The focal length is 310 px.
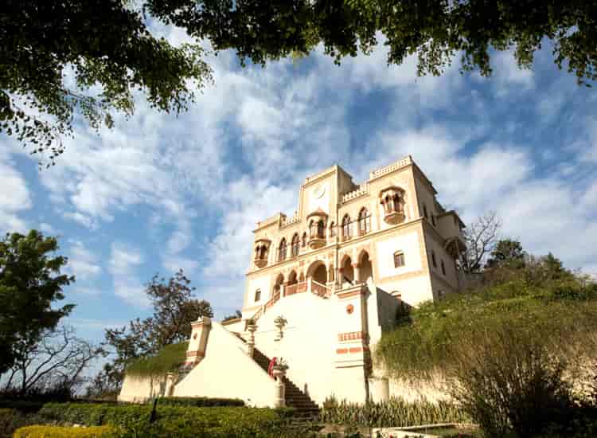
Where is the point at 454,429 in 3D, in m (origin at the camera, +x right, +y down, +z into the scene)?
(3.98, 5.36, 7.92)

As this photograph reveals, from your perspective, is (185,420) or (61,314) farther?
(61,314)

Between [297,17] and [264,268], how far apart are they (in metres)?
21.5

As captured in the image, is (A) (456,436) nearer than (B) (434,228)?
Yes

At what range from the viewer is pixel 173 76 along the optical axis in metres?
7.87

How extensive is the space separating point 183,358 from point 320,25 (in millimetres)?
18513

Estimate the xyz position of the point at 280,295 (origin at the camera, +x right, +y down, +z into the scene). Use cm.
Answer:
(-99, 420, 1722)

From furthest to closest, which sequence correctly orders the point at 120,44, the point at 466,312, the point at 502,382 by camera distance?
the point at 466,312
the point at 120,44
the point at 502,382

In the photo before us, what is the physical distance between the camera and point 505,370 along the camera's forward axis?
227 inches

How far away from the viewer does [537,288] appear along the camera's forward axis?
12453 millimetres

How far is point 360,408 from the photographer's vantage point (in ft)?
34.5

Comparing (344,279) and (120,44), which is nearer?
(120,44)

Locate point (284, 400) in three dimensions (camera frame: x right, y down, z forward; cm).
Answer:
(-51, 662, 1139)

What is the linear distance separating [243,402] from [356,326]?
5.32 m

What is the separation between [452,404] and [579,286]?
7051 millimetres

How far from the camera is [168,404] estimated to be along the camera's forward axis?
11.9 metres

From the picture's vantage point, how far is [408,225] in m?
19.2

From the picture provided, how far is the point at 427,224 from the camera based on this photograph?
1945 cm

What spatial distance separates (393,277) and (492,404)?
13.0 m

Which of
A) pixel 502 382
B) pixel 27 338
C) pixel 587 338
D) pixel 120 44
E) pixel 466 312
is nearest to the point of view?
pixel 502 382

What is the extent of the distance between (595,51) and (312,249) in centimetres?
1902

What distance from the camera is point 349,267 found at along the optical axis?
22312 millimetres

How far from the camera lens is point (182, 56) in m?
8.14
